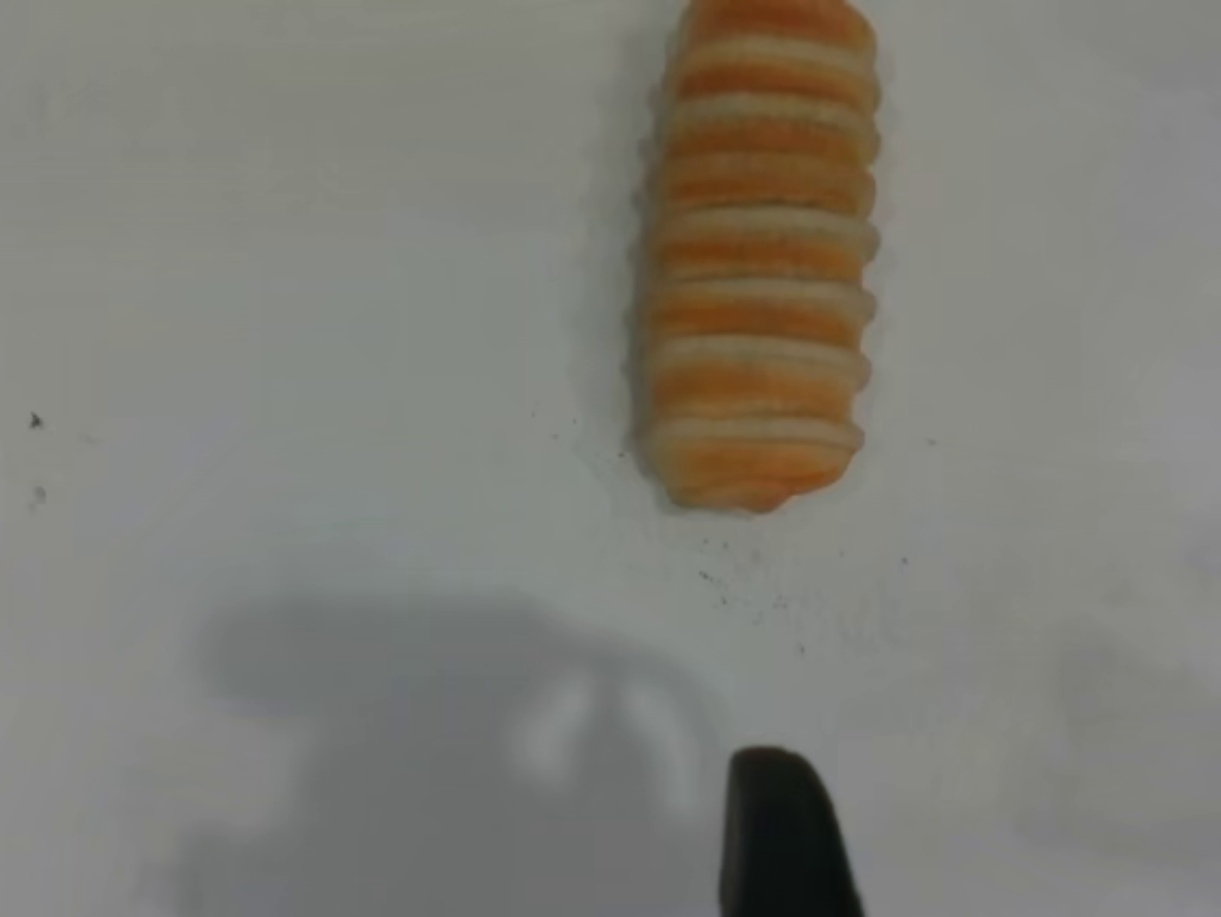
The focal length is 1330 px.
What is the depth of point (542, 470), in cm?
36.0
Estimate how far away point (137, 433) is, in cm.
35.2
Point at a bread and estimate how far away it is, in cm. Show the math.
Pixel: (761, 250)
Edges: (641, 245), (870, 261)
Size in the image = √((870 - 641)² + (261 - 245)²) = 230 px
Real size ≈ 5.8 cm
Distance from the camera = focal length × real size / size in the image = 1330 × 5.8 / 230 = 33.5 cm
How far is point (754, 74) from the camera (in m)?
0.326
